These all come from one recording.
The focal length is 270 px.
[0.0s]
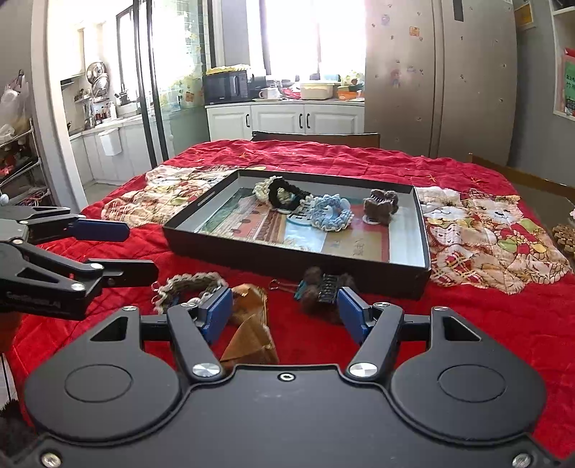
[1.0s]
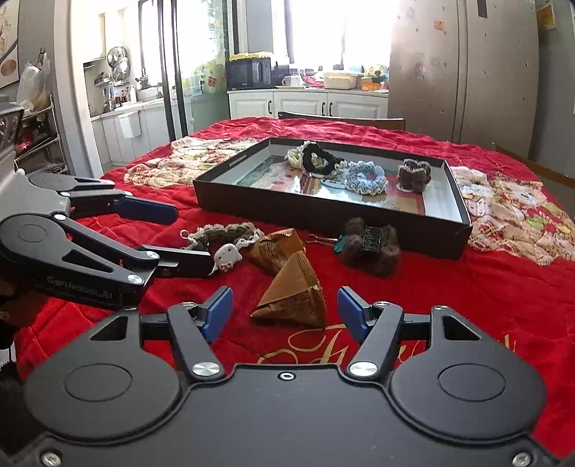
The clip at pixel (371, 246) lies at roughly 8.7 inches from the camera.
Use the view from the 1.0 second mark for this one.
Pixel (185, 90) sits 73.3 inches from the camera.
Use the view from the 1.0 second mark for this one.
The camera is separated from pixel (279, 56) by 80.6 inches.
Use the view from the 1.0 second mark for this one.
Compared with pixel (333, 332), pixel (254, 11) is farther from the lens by 69.0 inches.
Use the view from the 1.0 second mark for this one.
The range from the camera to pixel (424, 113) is 48.7 inches.
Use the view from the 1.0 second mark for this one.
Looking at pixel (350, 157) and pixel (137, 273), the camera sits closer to pixel (137, 273).
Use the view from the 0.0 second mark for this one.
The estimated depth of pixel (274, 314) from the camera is 9.7 inches.
